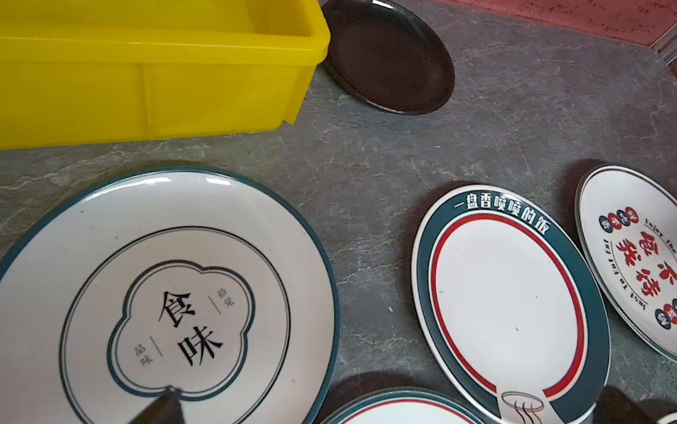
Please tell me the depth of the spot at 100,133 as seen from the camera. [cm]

27.7 cm

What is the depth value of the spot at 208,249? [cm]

28.1 cm

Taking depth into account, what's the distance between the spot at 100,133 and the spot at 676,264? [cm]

54.8 cm

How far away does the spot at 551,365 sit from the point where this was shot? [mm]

317 mm

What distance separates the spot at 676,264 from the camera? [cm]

42.0 cm

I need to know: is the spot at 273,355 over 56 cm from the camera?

No

